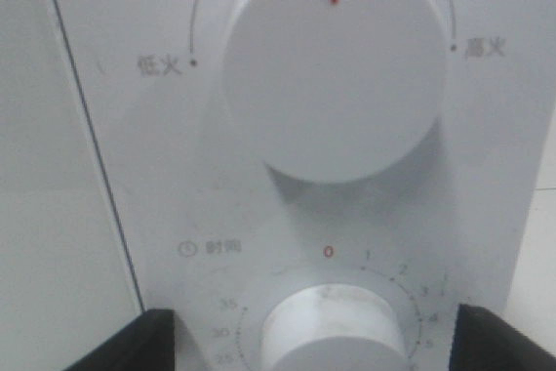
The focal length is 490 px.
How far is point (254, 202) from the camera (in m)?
0.107
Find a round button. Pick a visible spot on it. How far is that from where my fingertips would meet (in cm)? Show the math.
Where the fingertips would meet: pixel (312, 342), depth ≈ 12.0 cm
Round button: pixel (335, 83), depth ≈ 7.8 cm
Ahead = object depth − fingertip depth = 7.8 − 12.0 = -4.2 cm
Right of the fingertips ≈ 0.4 cm
Down from the fingertips ≈ -5.2 cm
Distance = √(ahead² + right² + down²) = √((-4.2)² + 0.4² + (-5.2)²) = 6.7 cm
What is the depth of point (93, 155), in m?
0.099
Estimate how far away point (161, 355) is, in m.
0.109
